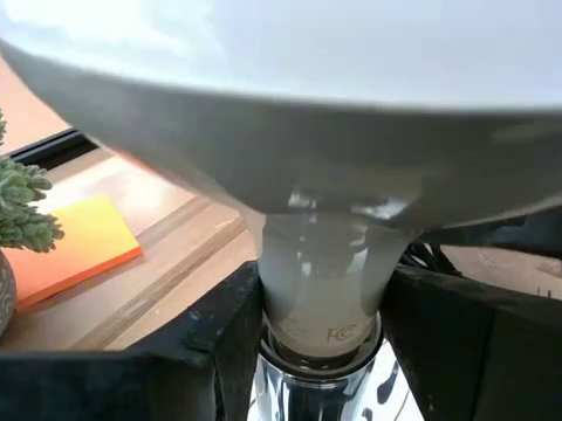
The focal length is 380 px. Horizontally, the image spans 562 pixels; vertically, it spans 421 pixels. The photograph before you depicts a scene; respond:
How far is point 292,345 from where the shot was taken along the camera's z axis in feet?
0.320

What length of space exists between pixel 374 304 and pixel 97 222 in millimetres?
225

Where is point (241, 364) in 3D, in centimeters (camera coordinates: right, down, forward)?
(-0.8, 3.2, 7.8)

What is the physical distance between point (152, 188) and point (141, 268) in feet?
0.294

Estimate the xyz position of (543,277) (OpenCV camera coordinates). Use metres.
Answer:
(0.157, 0.040, 0.227)

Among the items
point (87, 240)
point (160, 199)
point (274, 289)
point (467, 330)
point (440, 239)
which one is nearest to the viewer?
point (467, 330)

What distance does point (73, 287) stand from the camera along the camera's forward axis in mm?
221

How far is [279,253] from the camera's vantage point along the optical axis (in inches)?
3.05

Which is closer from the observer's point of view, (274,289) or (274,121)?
(274,121)

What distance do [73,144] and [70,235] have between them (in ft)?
0.423

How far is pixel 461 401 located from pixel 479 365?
1.1cm

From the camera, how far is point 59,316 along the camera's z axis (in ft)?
0.670

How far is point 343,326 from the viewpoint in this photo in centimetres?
9.1

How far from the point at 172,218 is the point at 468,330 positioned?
236 millimetres

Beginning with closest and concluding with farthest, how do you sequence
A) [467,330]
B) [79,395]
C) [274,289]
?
[79,395] < [467,330] < [274,289]

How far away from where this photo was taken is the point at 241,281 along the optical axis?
0.089 metres

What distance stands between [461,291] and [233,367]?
0.048 m

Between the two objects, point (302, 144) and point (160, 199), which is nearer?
point (302, 144)

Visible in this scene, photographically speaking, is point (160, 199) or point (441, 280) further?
point (160, 199)

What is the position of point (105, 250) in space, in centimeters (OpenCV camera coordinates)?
(-11.1, 2.5, 23.6)

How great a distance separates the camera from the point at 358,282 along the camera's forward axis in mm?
81

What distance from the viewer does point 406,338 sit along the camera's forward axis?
8.8cm

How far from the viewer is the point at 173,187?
1.001 ft
